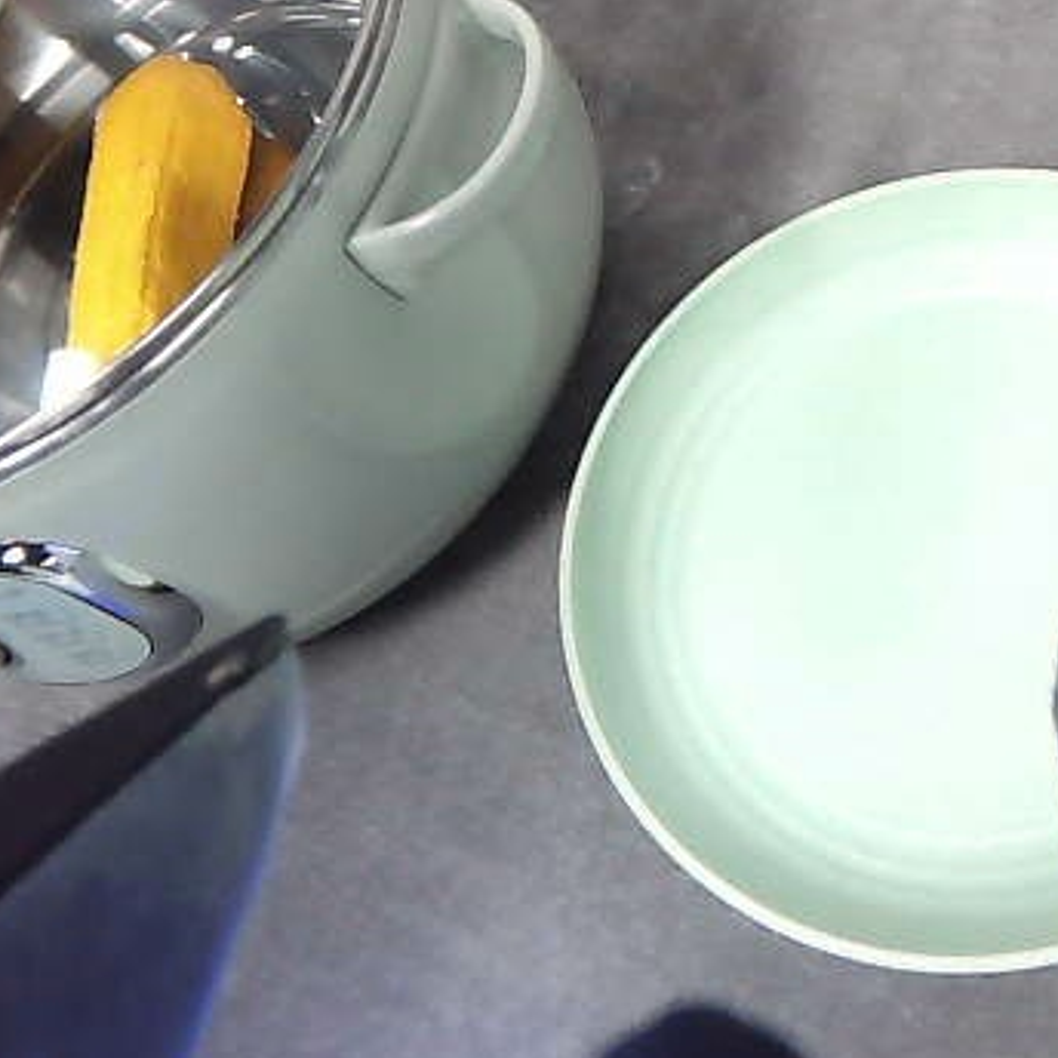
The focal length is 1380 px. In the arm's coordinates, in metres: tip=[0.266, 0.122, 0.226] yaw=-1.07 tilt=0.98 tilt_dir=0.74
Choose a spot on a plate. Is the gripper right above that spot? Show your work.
Plate: at (979, 542)
Where the gripper would land: (984, 1005)
Gap right in the image ≈ 0.012 m
Gap up in the image ≈ 0.106 m
Image right, in the arm's axes = (cos(yaw), sin(yaw)) = (cos(-1.07), sin(-1.07)) = (0.480, -0.877)
Image up, in the arm's axes = (-sin(yaw), cos(yaw)) = (0.877, 0.480)
Move = gap right × image right + gap up × image up = 0.012 × (0.480, -0.877) + 0.106 × (0.877, 0.480) = (0.099, 0.040) m
Goal = tip + move = (0.266, 0.122) + (0.099, 0.040) = (0.365, 0.162) m
Length of the move = √(0.099² + 0.040²) = 0.107 m
Lined up (within 0.02 m)? 0.107 ≥ 0.02, so no
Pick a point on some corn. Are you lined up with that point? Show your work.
Corn: at (158, 204)
Where the gripper would land: (984, 1005)
Gap right in the image ≈ -0.195 m
Gap up in the image ≈ 0.200 m
Image right, in the arm's axes = (cos(yaw), sin(yaw)) = (cos(-1.07), sin(-1.07)) = (0.480, -0.877)
Image up, in the arm's axes = (-sin(yaw), cos(yaw)) = (0.877, 0.480)
Move = gap right × image right + gap up × image up = -0.195 × (0.480, -0.877) + 0.200 × (0.877, 0.480) = (0.082, 0.267) m
Goal = tip + move = (0.266, 0.122) + (0.082, 0.267) = (0.348, 0.389) m
Length of the move = √(0.082² + 0.267²) = 0.279 m
Lined up (within 0.02 m)? 0.279 ≥ 0.02, so no
